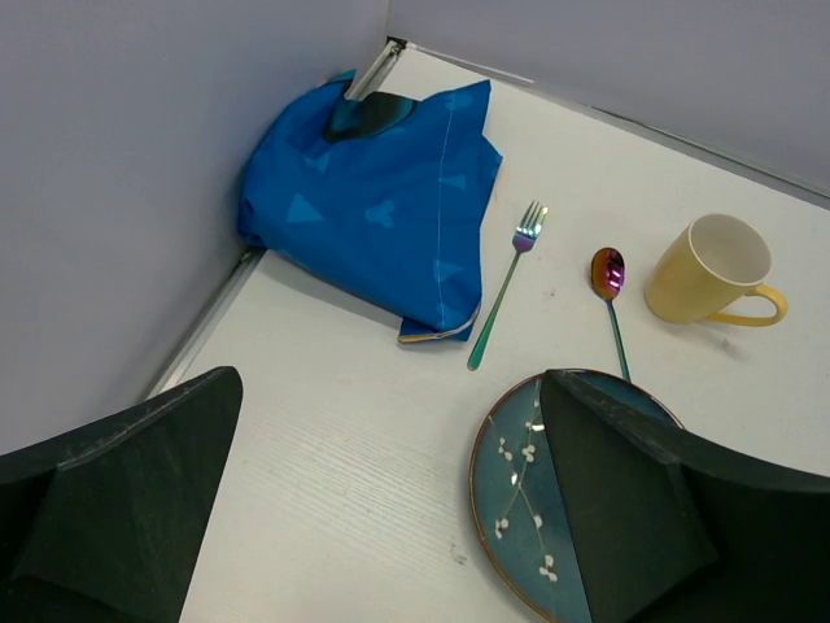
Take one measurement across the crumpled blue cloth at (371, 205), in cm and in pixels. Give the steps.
Actual span ≈ 24.7 cm
Opposite edges: (239, 196), (483, 214)
Span in pixels = √((483 − 239)² + (214 − 196)²) = 245 px
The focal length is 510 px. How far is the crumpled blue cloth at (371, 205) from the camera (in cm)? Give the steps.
Depth = focal length × actual span ÷ span in pixels = 510 × 24.7 ÷ 245 = 51.4 cm
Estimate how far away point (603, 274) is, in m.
0.522
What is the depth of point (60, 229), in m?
0.304
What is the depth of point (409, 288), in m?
0.472
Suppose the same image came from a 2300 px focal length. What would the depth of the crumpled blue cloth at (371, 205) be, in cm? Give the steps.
Depth = focal length × actual span ÷ span in pixels = 2300 × 24.7 ÷ 245 = 231.9 cm
